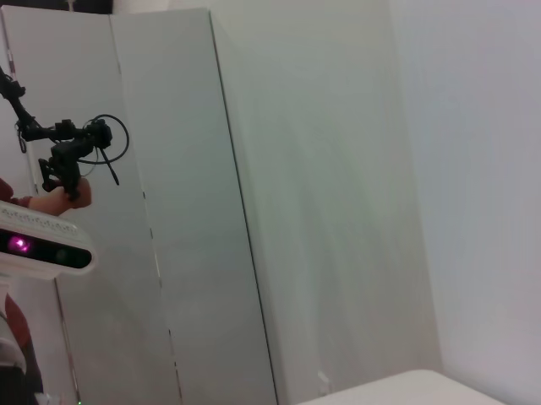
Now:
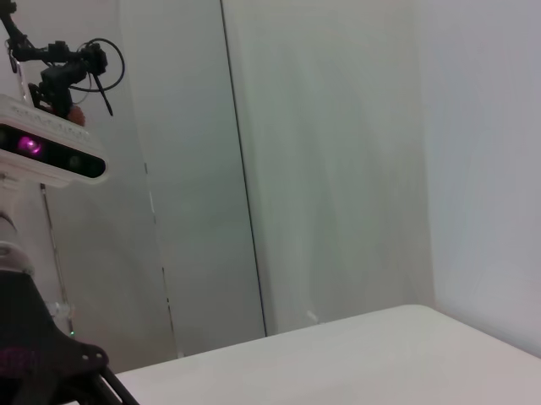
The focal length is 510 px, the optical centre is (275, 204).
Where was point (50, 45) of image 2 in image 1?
[57, 125]
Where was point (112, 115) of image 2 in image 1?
[117, 184]
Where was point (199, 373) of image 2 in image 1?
out of view
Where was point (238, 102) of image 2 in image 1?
[240, 164]
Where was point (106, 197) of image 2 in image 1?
[112, 263]
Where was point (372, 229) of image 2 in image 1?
[376, 288]
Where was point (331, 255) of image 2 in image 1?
[338, 314]
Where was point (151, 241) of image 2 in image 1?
[158, 305]
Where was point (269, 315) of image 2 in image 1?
[278, 377]
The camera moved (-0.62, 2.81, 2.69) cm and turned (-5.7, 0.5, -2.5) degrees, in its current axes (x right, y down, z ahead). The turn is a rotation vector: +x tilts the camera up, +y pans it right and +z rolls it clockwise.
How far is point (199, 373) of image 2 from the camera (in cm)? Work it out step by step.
In image 1: out of view, so can't triangulate
Depth: about 62.0 cm
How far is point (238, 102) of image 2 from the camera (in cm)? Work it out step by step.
In image 1: (240, 164)
Lens distortion: small
Without the rotation = (240, 164) rotated by (5.7, -0.5, 2.5) degrees = (238, 111)
Shift in y = 111 - 102 = 9 px, too small to triangulate
Depth: about 192.2 cm
